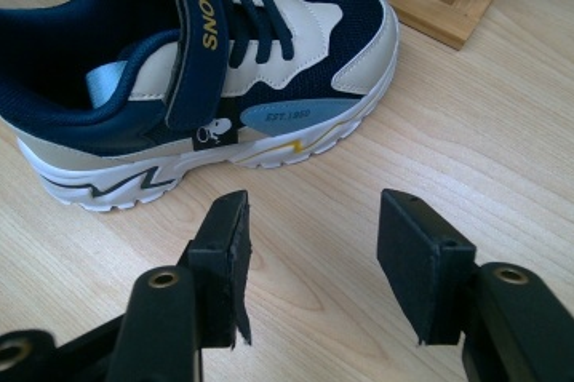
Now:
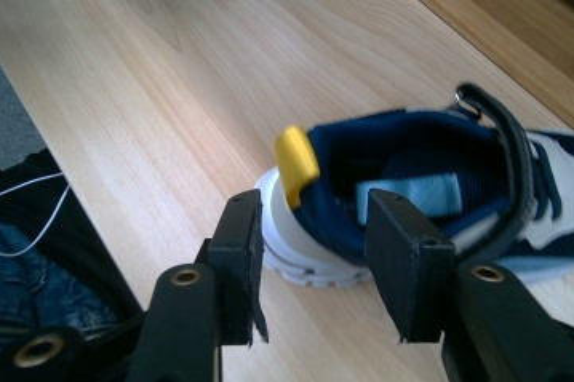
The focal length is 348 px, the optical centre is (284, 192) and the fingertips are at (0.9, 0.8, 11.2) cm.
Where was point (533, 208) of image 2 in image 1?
[251, 48]
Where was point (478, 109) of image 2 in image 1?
out of view
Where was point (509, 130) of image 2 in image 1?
out of view
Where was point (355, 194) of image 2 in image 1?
[87, 85]
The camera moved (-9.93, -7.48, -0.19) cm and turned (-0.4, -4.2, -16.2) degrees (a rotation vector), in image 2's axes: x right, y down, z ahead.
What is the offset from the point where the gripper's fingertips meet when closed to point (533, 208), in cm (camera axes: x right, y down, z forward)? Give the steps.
Same point in image 1: (251, 48)
Lens distortion: small
Without the rotation = (251, 48) rotated by (0.4, 4.2, 16.2) degrees = (318, 45)
Disparity in x = 318 - 533 = -215 px
Pixels from centre = 318 - 284 = 34 px
Depth = (focal length * move right - pixels from centre * move ahead) / disparity = (348 * (-9.93) - 34 * (-0.19)) / (-215) = (-3455.64 - (-6.46)) / (-215) = -3449.18 / (-215) = 16.0 cm
Right of the camera = (x - centre x) * depth / focal length = (533 - 284) * 16.0 / 348 = 11.4 cm
Down from the camera = (y - centre y) * depth / focal length = (208 - 192) * 16.0 / 348 = 0.7 cm
Offset = (right, down, depth) - fingertips = (11.4, 0.7, 16.0) - (0.9, 0.8, 11.2) = (10.5, -0.1, 4.8) cm
Would closing now pinch that exact spot? no
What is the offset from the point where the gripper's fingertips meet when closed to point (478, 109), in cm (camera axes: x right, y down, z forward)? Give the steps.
Same point in image 1: out of view, so can't triangulate
Depth: about 15.1 cm
Right of the camera = (x - centre x) * depth / focal length = (478 - 284) * 15.1 / 348 = 8.4 cm
Down from the camera = (y - centre y) * depth / focal length = (109 - 192) * 15.1 / 348 = -3.6 cm
Offset = (right, down, depth) - fingertips = (8.4, -3.6, 15.1) - (0.9, 0.8, 11.2) = (7.5, -4.4, 3.9) cm
Would closing now pinch that exact spot? no
